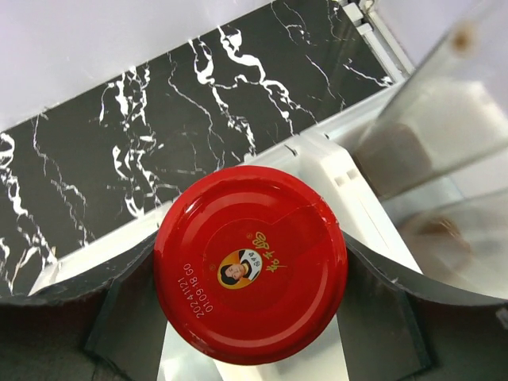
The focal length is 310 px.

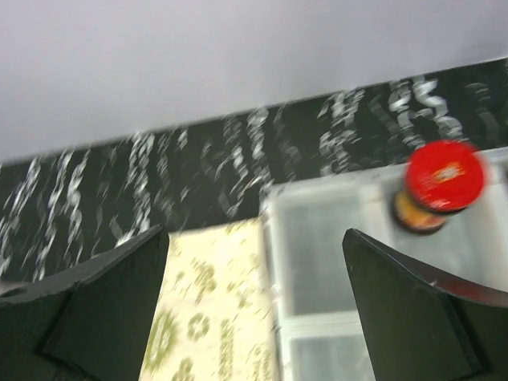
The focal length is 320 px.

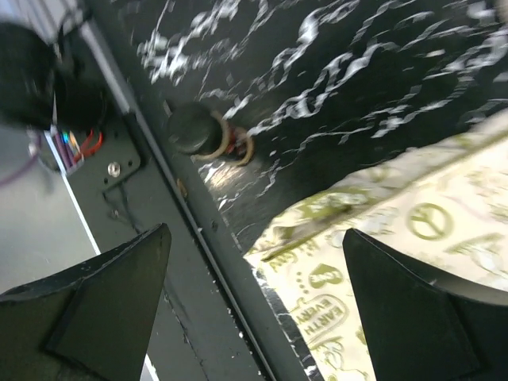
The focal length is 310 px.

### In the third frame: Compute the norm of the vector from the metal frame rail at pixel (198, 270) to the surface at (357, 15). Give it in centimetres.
31.0 cm

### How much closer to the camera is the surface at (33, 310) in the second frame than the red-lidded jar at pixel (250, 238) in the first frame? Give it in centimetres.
4.6 cm

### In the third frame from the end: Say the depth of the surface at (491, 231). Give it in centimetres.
20.5 cm

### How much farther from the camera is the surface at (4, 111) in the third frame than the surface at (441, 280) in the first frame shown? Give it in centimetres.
5.4 cm

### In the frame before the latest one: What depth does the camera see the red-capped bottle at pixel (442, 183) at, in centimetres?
27.7 cm

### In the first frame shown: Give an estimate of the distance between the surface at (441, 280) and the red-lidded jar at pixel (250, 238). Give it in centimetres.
16.4 cm

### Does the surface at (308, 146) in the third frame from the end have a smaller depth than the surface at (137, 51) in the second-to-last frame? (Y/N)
Y

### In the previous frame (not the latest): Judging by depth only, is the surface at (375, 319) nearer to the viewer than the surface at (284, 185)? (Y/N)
Y

